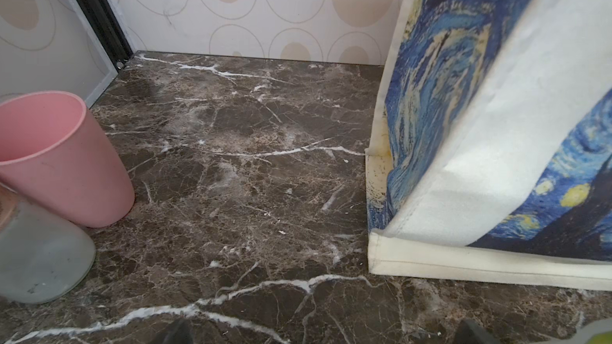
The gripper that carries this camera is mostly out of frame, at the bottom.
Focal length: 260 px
### How far forward along the tool axis does the cork-topped jar at pixel <23, 252> sit relative to the gripper's fingertips? In millimeters, please. Tell me briefly.
Around 87mm to go.

### I need the approach-axis distance from the fingertips to the pink cup at pixel <36, 141>. In millimeters, please. Tell me briefly.
Looks like 158mm.

### The pink cup at pixel <36, 141> — how much sideways and how much up or down to line up? In millimeters, please. Use a full sentence.
Move 248mm to the left and 17mm up to align with the pink cup at pixel <36, 141>.

### In which lateral direction, left or right, does the cork-topped jar at pixel <23, 252> sit relative to the gripper? Tell me briefly.
Left, I think.

